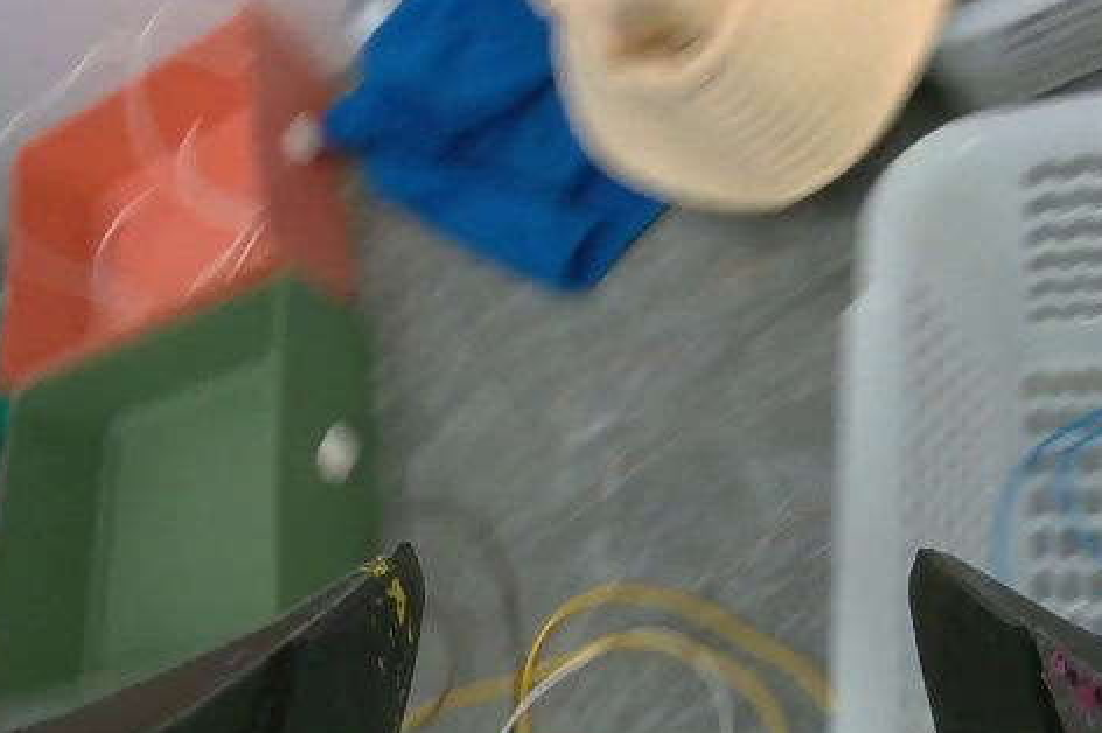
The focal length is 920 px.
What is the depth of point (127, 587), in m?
0.501
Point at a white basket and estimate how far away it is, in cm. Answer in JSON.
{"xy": [1089, 248], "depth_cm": 31.2}
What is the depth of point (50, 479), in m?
0.502
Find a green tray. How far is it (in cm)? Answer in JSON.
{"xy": [164, 517], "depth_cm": 50.7}
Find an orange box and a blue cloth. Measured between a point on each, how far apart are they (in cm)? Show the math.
Orange box: pixel (164, 199), depth ≈ 59.2 cm
Blue cloth: pixel (456, 120), depth ≈ 47.6 cm
Offset across the image ≈ 22.0 cm
Depth offset = 59.2 − 47.6 = 11.6 cm
Total distance = √(offset across the image² + depth offset²) = √(22.0² + 11.6²) = 24.9 cm
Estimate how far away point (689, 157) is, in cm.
40.5
